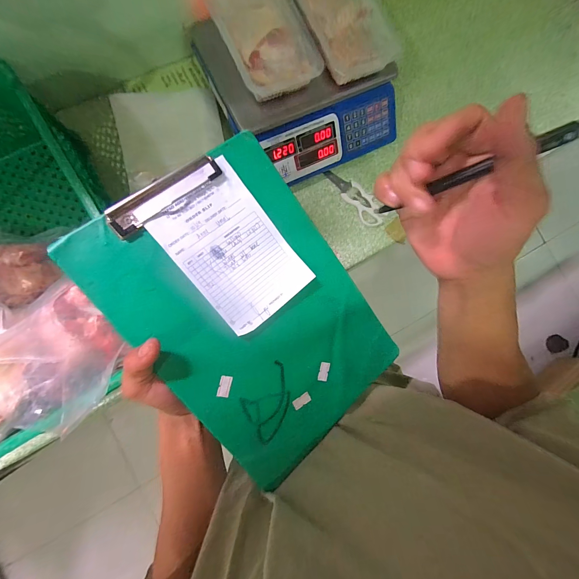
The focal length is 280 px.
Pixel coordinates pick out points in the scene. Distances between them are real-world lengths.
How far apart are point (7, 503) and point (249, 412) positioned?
162.6 centimetres

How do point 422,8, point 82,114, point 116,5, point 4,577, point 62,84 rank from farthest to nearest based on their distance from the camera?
1. point 4,577
2. point 422,8
3. point 82,114
4. point 62,84
5. point 116,5

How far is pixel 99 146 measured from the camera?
58.2cm

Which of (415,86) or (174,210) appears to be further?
(415,86)

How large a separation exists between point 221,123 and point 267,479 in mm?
621

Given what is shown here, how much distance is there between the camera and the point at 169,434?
0.317m

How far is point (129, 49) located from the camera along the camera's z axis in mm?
548

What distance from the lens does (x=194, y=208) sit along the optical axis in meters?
0.290

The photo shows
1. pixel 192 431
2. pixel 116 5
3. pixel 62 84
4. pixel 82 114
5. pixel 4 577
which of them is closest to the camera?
pixel 192 431

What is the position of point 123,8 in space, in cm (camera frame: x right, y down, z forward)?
(-29.1, -49.6, 48.1)

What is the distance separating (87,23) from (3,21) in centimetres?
11.5

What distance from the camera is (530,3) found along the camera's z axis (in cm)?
68.8

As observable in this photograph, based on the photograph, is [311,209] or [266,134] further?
[311,209]

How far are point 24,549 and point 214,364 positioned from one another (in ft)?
5.559

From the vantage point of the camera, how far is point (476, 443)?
25.2 cm

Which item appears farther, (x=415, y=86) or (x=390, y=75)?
(x=415, y=86)

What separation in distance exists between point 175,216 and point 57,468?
167.6 centimetres

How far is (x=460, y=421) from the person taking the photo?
0.275 metres

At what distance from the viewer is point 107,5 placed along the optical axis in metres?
0.467

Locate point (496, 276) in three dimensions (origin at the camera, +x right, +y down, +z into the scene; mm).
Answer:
(175, -12, 233)

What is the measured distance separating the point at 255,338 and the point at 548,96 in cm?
95.2

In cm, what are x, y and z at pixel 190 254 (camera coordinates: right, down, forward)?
(-10.0, -3.7, 29.1)

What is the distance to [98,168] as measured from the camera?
55.7cm
